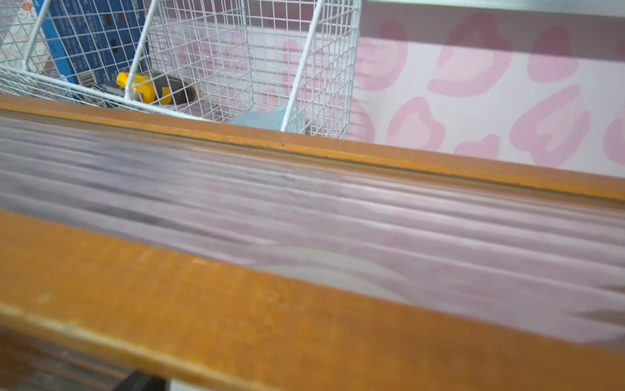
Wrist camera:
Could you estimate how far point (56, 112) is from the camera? 5.4 inches.
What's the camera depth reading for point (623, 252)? 3.0 inches.
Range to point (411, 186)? 4.0 inches.
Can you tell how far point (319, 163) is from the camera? 4.5 inches.
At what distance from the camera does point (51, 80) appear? 7.8 inches.
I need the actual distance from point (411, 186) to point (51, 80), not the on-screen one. 10.1 inches.
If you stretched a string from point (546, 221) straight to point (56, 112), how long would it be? 8.5 inches.
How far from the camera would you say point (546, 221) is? 3.4 inches.
